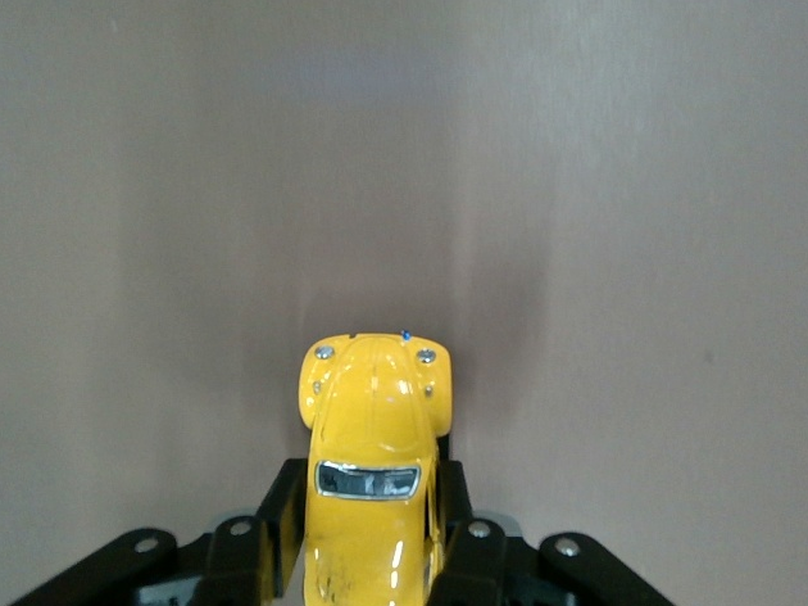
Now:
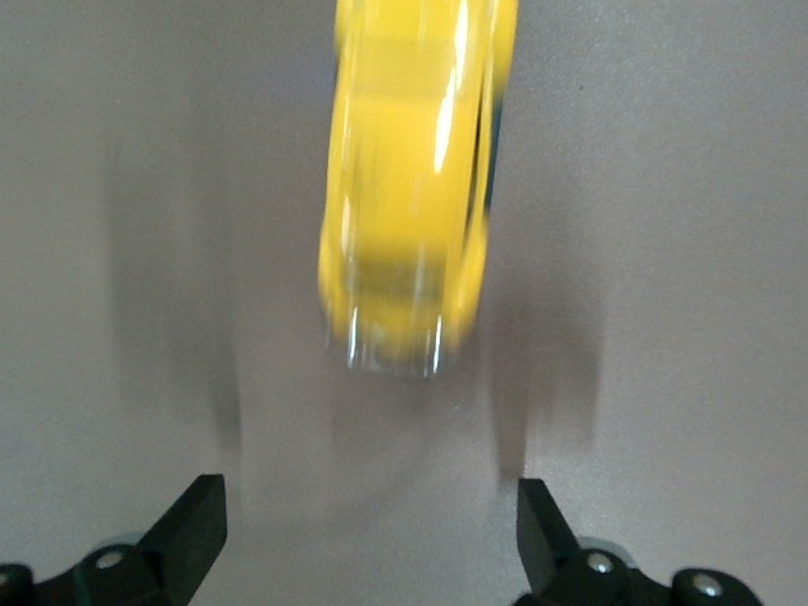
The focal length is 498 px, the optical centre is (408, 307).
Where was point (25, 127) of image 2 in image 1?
out of view
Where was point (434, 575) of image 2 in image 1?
out of view
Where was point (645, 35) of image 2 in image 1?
out of view
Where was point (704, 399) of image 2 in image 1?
out of view
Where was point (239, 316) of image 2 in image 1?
out of view
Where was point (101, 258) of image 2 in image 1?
out of view
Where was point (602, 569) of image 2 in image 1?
on the gripper
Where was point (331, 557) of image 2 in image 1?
out of view
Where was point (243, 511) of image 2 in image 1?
out of view
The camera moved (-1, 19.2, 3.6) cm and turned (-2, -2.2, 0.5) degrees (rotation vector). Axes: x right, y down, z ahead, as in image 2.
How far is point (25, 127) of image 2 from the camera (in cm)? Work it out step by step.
In image 1: out of view, so can't triangulate
Depth by eye: about 15.9 cm
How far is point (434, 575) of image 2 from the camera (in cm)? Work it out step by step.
In image 1: out of view, so can't triangulate
Depth by eye: about 16.4 cm
